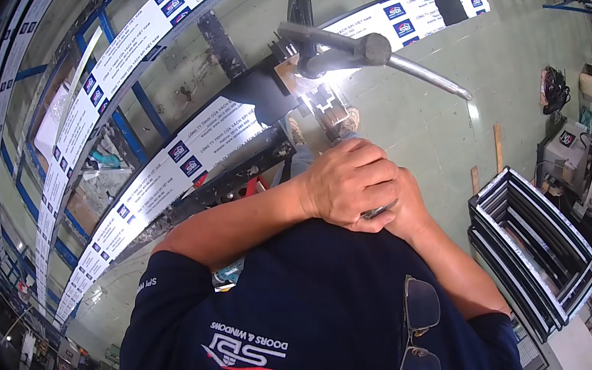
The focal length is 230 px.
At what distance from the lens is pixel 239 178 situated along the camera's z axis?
1.707ft

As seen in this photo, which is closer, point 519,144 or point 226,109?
point 226,109

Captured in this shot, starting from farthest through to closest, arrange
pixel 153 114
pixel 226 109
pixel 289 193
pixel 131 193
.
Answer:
pixel 153 114
pixel 131 193
pixel 226 109
pixel 289 193

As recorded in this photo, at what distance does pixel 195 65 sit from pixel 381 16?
43.05 inches

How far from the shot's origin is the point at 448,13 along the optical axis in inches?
12.31

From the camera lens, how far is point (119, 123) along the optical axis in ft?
1.455

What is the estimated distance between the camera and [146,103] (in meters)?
0.974

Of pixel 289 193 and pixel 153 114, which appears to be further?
pixel 153 114

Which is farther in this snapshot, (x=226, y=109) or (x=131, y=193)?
(x=131, y=193)

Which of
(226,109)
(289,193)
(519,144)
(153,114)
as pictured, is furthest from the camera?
(519,144)

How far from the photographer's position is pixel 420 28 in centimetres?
33.6

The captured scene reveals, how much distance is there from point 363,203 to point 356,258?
0.210 feet

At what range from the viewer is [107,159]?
1.835 feet

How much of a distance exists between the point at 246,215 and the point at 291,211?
61mm

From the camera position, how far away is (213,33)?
0.367 metres

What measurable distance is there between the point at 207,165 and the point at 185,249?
0.666 feet

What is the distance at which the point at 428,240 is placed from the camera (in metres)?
0.284

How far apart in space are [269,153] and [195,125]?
0.562 ft

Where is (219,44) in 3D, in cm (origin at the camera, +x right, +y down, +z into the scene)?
(-15.5, -27.2, 37.8)

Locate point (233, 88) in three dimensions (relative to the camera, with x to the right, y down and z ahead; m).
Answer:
(-0.117, -0.176, 0.392)

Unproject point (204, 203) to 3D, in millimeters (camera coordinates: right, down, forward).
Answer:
(-225, 45, 541)

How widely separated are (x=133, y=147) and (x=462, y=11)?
2.754ft

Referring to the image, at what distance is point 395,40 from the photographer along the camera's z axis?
0.349 m
